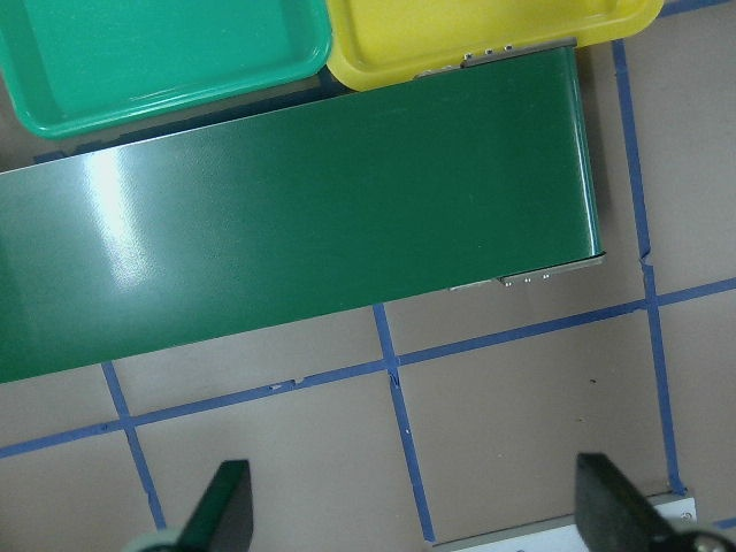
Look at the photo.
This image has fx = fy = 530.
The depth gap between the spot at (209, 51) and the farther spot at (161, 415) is 6cm.
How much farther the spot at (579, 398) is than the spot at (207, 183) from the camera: 11cm.
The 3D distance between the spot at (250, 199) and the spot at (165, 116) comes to 12cm.
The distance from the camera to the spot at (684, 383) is 49cm.
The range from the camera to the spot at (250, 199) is 38cm.
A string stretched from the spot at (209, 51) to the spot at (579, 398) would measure 44cm.
